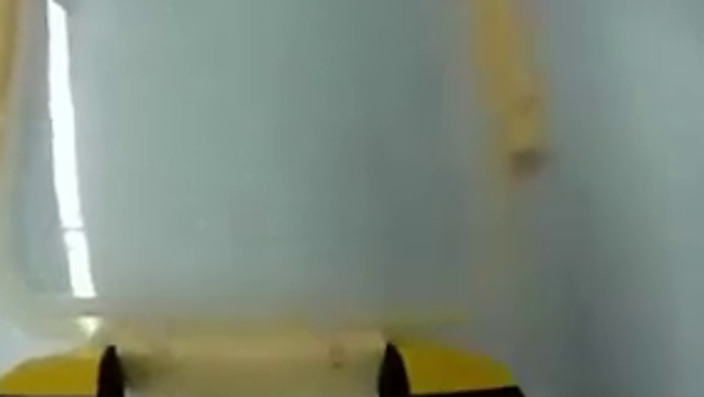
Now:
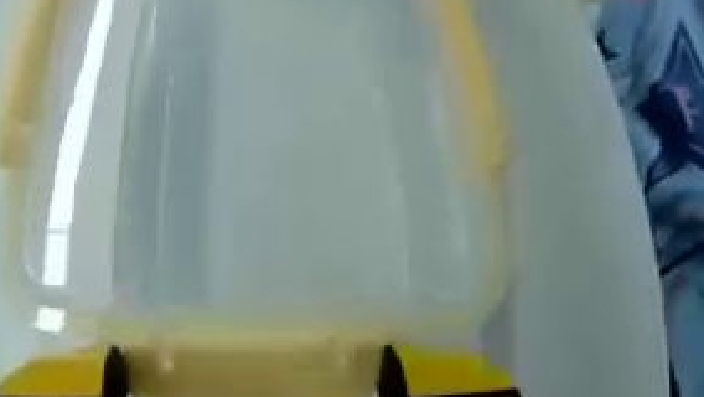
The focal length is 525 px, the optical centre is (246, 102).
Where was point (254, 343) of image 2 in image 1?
moved
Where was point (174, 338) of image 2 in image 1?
moved
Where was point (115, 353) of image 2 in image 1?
on the gripper
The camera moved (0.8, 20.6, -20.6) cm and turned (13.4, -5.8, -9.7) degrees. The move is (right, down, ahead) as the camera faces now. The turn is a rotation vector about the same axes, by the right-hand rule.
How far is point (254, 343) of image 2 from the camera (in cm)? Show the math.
In image 1: it moved, so can't triangulate
Estimated depth ≈ 10.2 cm
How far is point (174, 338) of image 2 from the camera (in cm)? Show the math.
In image 1: it moved, so can't triangulate
Estimated depth ≈ 10.2 cm
